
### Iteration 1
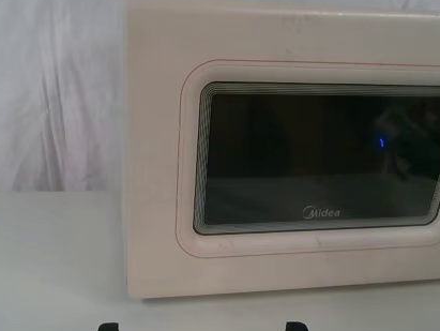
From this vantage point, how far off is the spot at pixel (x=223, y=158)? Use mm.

335 millimetres

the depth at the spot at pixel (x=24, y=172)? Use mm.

657 millimetres


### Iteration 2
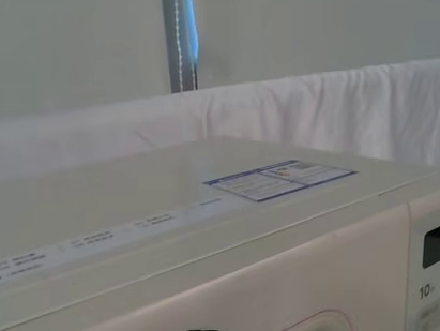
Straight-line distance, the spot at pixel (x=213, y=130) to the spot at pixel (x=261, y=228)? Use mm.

351 millimetres


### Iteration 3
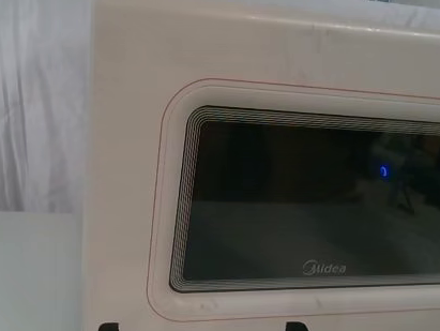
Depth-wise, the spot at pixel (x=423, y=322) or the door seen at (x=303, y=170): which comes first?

The door seen at (x=303, y=170)

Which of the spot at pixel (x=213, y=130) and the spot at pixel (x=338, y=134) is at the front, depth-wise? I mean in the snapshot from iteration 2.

The spot at pixel (x=213, y=130)

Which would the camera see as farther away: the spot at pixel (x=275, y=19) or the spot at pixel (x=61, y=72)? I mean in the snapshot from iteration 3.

The spot at pixel (x=61, y=72)

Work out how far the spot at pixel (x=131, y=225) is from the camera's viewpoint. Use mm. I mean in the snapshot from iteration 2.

239 millimetres

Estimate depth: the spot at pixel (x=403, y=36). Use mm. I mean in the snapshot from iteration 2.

1102 millimetres

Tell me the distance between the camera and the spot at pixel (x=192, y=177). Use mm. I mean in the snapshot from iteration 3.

250 millimetres

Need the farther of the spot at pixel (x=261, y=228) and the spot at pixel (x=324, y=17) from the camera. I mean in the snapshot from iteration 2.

The spot at pixel (x=324, y=17)

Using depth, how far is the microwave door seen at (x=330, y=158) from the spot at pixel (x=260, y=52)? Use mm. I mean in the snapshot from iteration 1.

110 millimetres

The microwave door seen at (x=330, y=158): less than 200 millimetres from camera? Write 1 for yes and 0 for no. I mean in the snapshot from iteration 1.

0

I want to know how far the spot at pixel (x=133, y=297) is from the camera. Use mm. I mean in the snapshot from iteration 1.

354 millimetres

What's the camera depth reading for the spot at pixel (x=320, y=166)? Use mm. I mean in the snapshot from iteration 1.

363 millimetres

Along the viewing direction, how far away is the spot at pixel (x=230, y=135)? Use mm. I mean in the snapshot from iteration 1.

329 millimetres

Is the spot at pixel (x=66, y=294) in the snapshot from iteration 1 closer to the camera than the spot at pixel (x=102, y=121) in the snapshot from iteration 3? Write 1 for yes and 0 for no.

0

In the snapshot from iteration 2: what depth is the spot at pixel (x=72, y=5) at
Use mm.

686 millimetres

